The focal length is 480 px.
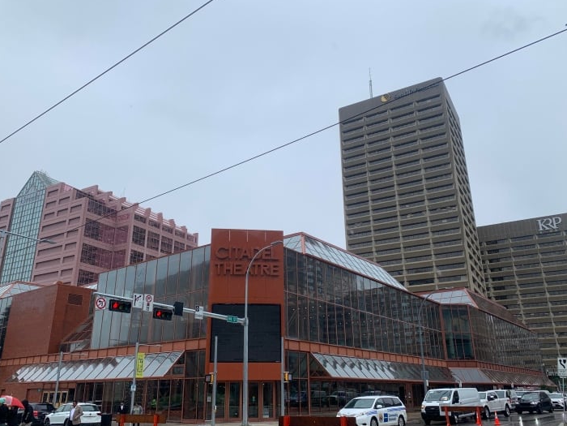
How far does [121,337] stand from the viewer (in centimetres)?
4182

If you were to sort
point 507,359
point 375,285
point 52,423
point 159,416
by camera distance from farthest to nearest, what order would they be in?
point 507,359
point 375,285
point 52,423
point 159,416

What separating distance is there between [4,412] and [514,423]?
2495 cm

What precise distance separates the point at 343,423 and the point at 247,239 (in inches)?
1085

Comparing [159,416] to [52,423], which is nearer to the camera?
[159,416]

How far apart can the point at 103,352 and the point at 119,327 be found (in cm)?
287

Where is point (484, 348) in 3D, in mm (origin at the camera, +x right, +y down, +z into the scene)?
(26398, 17815, 62707)

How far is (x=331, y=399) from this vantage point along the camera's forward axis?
3649cm

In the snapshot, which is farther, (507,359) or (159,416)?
(507,359)

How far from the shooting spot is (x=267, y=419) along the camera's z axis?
105 feet

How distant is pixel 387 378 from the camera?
43.0 meters

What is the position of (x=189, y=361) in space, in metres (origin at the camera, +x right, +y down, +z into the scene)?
(-6.89, 10.95, 34.82)

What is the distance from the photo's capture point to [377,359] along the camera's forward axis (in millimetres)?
44804

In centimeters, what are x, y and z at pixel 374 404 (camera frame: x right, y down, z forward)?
(460, 967, 2399)

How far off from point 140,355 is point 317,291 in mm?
15063

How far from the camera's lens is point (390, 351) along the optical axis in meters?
47.8

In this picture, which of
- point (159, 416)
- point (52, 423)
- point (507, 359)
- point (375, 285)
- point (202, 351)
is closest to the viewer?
point (159, 416)

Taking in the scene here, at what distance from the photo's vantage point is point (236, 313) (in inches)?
1352

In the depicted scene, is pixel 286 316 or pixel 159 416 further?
pixel 286 316

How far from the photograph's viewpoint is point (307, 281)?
126 feet

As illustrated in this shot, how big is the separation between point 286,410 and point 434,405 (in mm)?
10448

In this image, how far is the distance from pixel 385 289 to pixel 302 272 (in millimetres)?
14908

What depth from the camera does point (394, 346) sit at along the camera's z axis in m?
48.8
